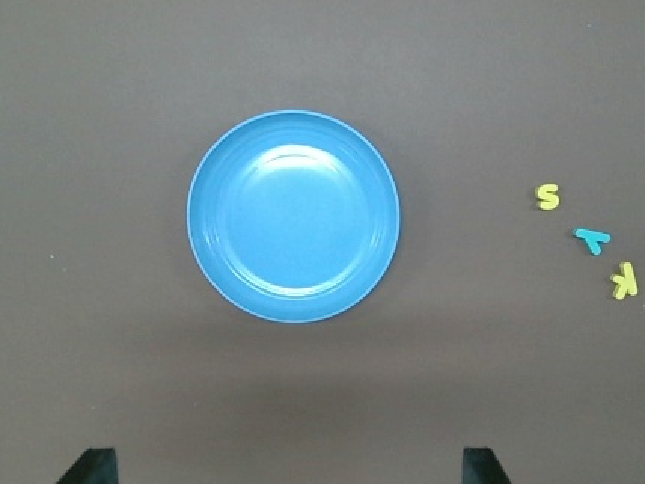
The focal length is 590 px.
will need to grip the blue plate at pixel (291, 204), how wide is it 0.20 metres
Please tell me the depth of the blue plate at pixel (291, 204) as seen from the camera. 0.56 metres
